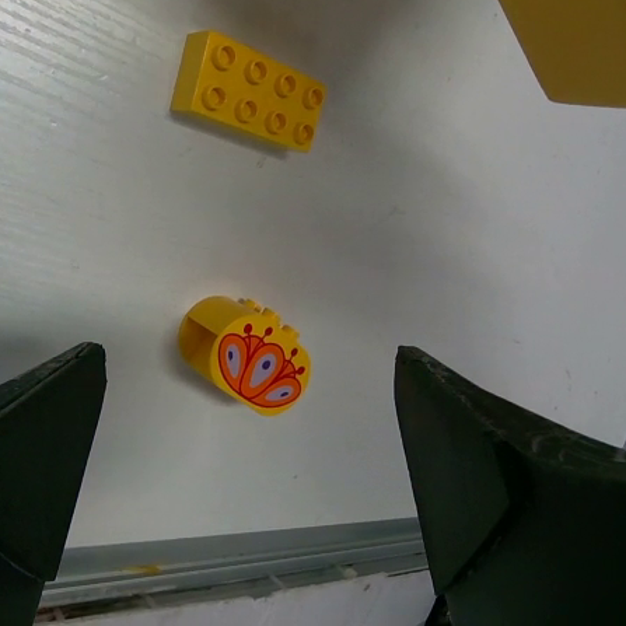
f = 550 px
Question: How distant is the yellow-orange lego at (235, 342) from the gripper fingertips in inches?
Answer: 3.7

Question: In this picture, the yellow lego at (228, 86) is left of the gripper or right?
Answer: left

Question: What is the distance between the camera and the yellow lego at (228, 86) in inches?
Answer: 8.7

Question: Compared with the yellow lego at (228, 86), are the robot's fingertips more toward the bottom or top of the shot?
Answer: bottom

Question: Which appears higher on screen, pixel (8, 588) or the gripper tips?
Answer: the gripper tips

